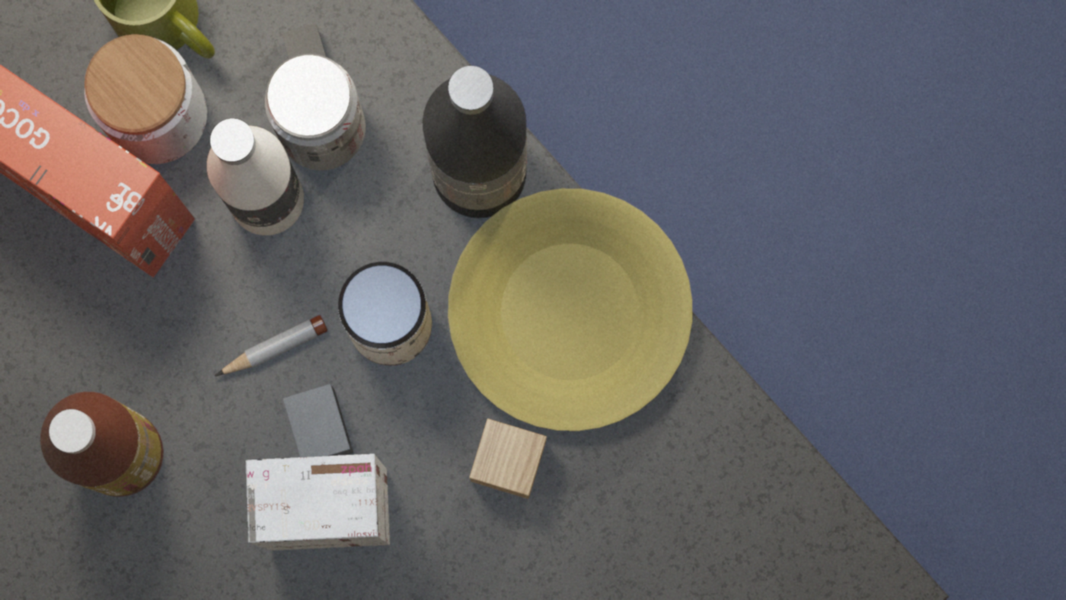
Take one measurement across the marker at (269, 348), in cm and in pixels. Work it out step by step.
Actual size ≈ 9.6 cm
Opposite edges: (214, 375), (323, 323)
Size in pixels = √((323 - 214)² + (375 - 323)²) = 121 px
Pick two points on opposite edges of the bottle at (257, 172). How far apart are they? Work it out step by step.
Actual size ≈ 5.8 cm
Opposite edges: (221, 197), (285, 154)
Size in pixels = √((285 - 221)² + (197 - 154)²) = 77 px
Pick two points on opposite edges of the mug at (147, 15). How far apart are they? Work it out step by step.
Actual size ≈ 8.3 cm
Opposite edges: (96, 3), (196, 28)
Size in pixels = √((196 - 96)² + (28 - 3)²) = 103 px
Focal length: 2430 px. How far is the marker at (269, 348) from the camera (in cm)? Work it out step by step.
Depth = focal length · actual size / size in pixels = 2430 · 9.6 / 121 = 192.8 cm
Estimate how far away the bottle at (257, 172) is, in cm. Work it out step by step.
Depth = focal length · actual size / size in pixels = 2430 · 5.8 / 77 = 183.0 cm
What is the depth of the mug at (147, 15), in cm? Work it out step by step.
Depth = focal length · actual size / size in pixels = 2430 · 8.3 / 103 = 195.8 cm
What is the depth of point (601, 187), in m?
2.724
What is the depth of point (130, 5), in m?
1.969
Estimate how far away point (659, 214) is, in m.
2.720
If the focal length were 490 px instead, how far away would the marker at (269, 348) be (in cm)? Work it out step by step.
Depth = focal length · actual size / size in pixels = 490 · 9.6 / 121 = 38.9 cm
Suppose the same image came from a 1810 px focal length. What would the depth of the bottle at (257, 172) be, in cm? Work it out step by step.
Depth = focal length · actual size / size in pixels = 1810 · 5.8 / 77 = 136.3 cm
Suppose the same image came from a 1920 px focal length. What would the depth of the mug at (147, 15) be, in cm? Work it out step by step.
Depth = focal length · actual size / size in pixels = 1920 · 8.3 / 103 = 154.7 cm
